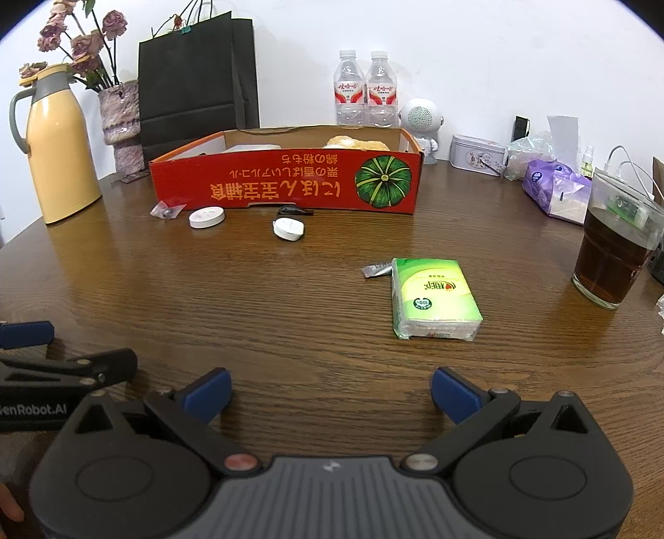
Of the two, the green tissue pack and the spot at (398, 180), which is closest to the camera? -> green tissue pack
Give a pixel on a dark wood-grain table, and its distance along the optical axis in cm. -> (290, 314), 20 cm
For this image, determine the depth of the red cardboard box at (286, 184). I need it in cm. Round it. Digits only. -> 32
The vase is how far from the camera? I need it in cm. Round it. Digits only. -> 50
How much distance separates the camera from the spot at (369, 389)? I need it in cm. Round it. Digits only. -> 15
